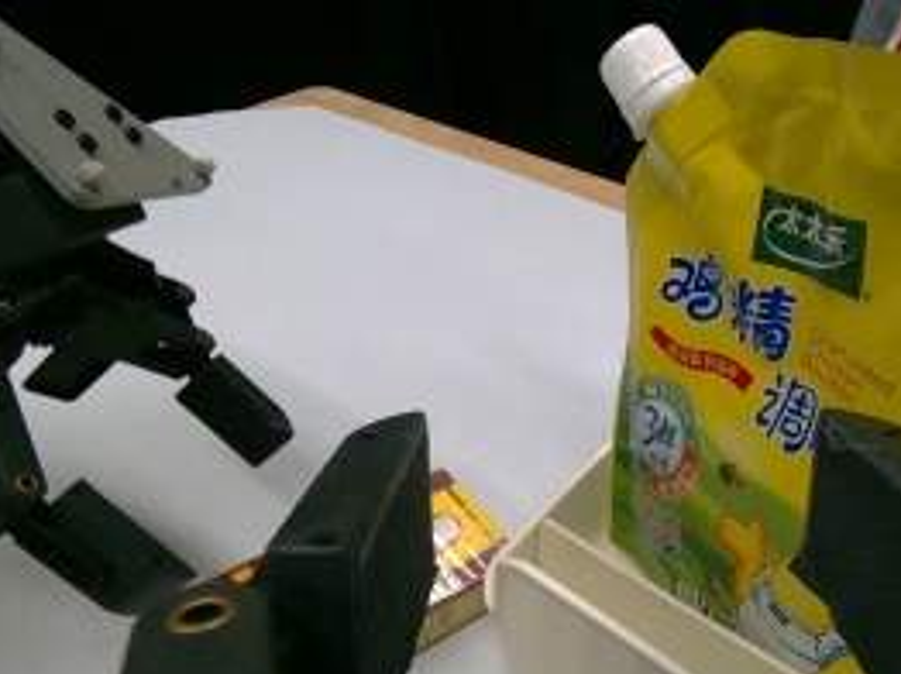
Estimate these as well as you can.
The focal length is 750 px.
Going left to right through the image, is the cap at (644, 73) the first of the cap at (644, 73) and the yellow pouch at (892, 204) you would count? yes
Is the cap at (644, 73) the wrong answer to 'which is more to the right in this image, the cap at (644, 73) or the yellow pouch at (892, 204)?' yes
Were the photo printed and hung upside down on a wall, which of the yellow pouch at (892, 204) or the cap at (644, 73) would be seen nearer the floor? the cap
